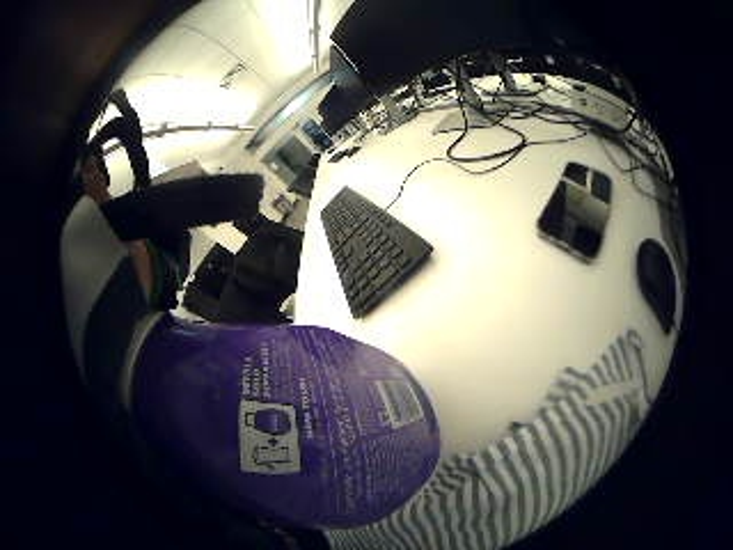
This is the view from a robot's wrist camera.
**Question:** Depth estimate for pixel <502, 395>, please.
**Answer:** Somewhere near 3.0 in.

